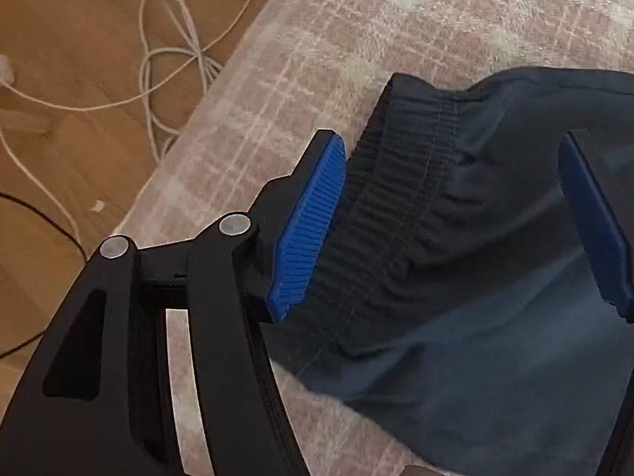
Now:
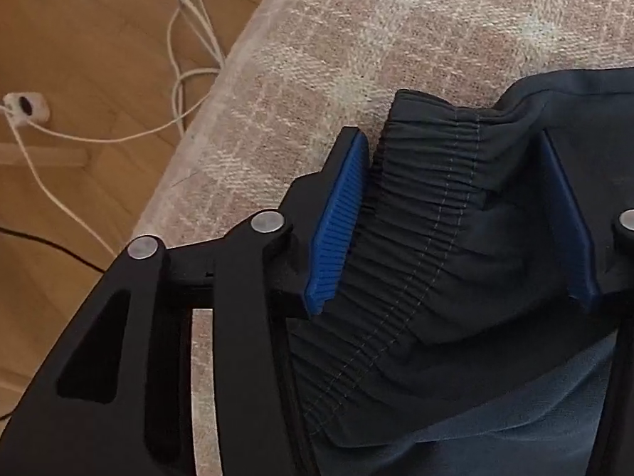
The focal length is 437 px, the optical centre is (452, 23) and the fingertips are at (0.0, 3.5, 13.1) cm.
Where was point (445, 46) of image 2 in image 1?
[434, 44]
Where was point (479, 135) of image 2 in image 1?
[457, 110]
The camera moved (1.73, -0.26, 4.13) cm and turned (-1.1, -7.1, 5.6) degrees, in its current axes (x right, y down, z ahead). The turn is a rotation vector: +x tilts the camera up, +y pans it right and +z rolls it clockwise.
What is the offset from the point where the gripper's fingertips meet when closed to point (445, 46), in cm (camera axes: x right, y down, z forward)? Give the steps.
Match in image 1: (434, 44)
Lens distortion: small
With the camera's turn undone = (434, 44) rotated by (1.1, 7.1, -5.6) degrees = (490, 35)
Shift in x = 490 - 445 = 45 px
Pixels from centre = 490 - 452 = 38 px
Depth = (focal length * move right - pixels from centre * move ahead) / shift = (437 * 1.73 - 38 * 4.13) / 45 = (756.01 - 156.94) / 45 = 599.07 / 45 = 13.3 cm
Right of the camera = (x - centre x) * depth / focal length = (445 - 452) * 13.3 / 437 = -0.2 cm
Down from the camera = (y - centre y) * depth / focal length = (46 - 23) * 13.3 / 437 = 0.7 cm
Offset = (right, down, depth) - fingertips = (-0.2, 0.7, 13.3) - (0.0, 3.5, 13.1) = (-0.2, -2.8, 0.2) cm
Between the fingers? no
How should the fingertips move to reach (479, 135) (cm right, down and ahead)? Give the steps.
Match in image 1: (457, 110)
Lens distortion: small
With the camera's turn undone = (457, 110) rotated by (1.1, 7.1, -5.6) degrees = (519, 99)
Shift in x = 519 - 479 = 40 px
Pixels from centre = 519 - 452 = 67 px
Depth = (focal length * move right - pixels from centre * move ahead) / shift = (437 * 1.73 - 67 * 4.13) / 40 = (756.01 - 276.71) / 40 = 479.3 / 40 = 12.0 cm
Right of the camera = (x - centre x) * depth / focal length = (479 - 452) * 12.0 / 437 = 0.7 cm
Down from the camera = (y - centre y) * depth / focal length = (135 - 23) * 12.0 / 437 = 3.1 cm
Offset = (right, down, depth) - fingertips = (0.7, 3.1, 12.0) - (0.0, 3.5, 13.1) = (0.7, -0.4, -1.1) cm
Between the fingers? yes
